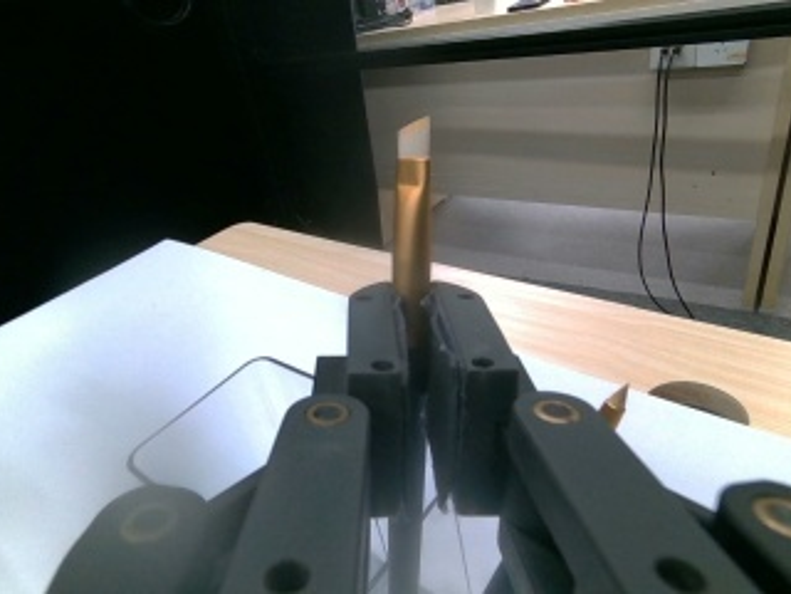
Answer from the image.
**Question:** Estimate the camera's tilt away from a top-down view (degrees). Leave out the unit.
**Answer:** 60

